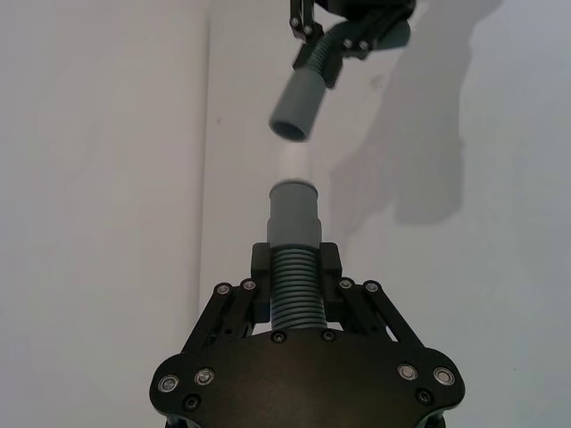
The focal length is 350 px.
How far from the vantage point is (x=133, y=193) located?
45.9 centimetres

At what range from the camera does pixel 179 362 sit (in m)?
0.101

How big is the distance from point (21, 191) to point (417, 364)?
387mm

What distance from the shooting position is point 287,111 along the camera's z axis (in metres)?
0.200

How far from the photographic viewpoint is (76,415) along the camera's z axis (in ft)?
1.051

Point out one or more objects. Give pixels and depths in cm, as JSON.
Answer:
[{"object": "open socket", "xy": [295, 106], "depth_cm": 20.1}, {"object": "grey collar", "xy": [293, 214], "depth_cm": 16.9}]

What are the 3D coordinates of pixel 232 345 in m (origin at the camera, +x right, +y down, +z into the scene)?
(-0.016, 0.039, 0.106)

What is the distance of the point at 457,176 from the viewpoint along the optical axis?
0.286 meters

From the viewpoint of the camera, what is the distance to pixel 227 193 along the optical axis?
44.6 cm

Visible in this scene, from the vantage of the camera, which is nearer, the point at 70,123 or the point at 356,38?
the point at 356,38

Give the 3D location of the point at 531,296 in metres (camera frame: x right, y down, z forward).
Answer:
(0.160, 0.052, 0.225)

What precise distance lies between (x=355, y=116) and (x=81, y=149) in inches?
12.76

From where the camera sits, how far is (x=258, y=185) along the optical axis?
1.376ft

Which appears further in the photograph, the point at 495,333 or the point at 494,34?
the point at 494,34

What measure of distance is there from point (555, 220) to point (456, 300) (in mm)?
85

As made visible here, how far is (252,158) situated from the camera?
1.482 feet

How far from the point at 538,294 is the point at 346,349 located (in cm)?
18.7

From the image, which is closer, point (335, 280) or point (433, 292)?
point (335, 280)
